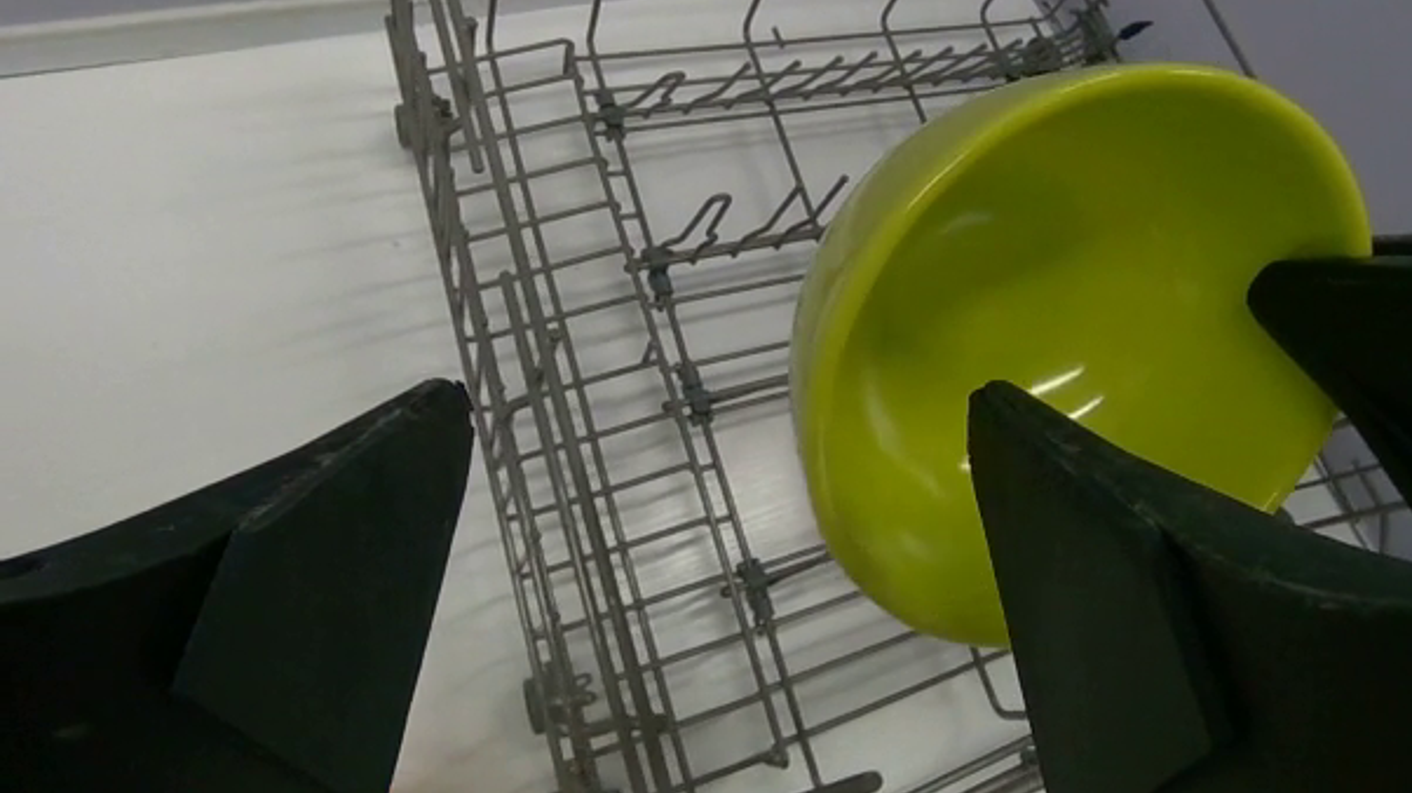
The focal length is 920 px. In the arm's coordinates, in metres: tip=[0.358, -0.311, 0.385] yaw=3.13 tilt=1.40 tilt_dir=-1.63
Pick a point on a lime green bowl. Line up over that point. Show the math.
Lime green bowl: at (1066, 240)
Where the gripper would land: (533, 667)
Gap right in the picture ~ 0.074 m
Gap up in the picture ~ 0.046 m
Picture right, in the arm's axes = (cos(yaw), sin(yaw)) = (cos(3.13), sin(3.13)) = (-1.000, 0.012)
Picture up, in the arm's axes = (-sin(yaw), cos(yaw)) = (-0.012, -1.000)
Move = gap right * picture right + gap up * picture up = 0.074 * (-1.000, 0.012) + 0.046 * (-0.012, -1.000) = (-0.075, -0.045) m
Target = tip + move = (0.358, -0.311) + (-0.075, -0.045) = (0.283, -0.356) m
Distance to move = sqrt((-0.075)**2 + (-0.045)**2) = 0.087 m
Lined up to begin with (within 0.02 m)? 0.087 >= 0.02, so no
